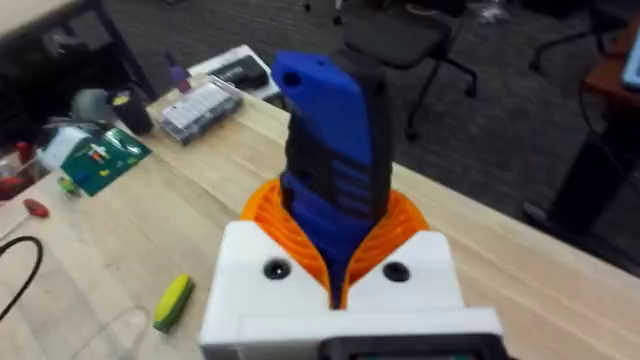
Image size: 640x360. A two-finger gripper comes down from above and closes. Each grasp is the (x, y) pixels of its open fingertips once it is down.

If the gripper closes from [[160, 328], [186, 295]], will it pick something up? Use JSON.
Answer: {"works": false, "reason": "too_narrow"}

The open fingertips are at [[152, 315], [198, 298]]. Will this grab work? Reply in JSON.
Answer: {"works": true}

